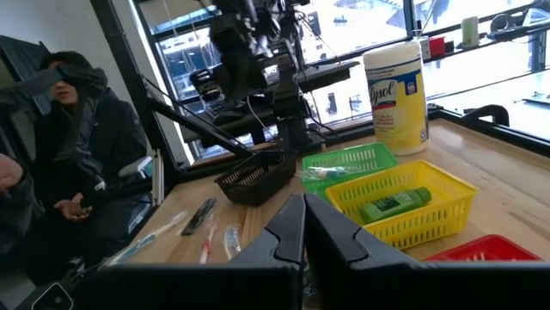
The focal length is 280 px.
<question>Is the spot at (490, 133) at less than 40 centimeters from the camera? Yes or no?</question>
<answer>No.</answer>
<question>Depth-wise, which is further back, the spot at (182, 64) or the spot at (389, 173)?</question>
<answer>The spot at (182, 64).</answer>
<question>Depth of the spot at (534, 43) minus depth of the spot at (491, 182)?</question>
<answer>Roughly 257 centimeters.</answer>
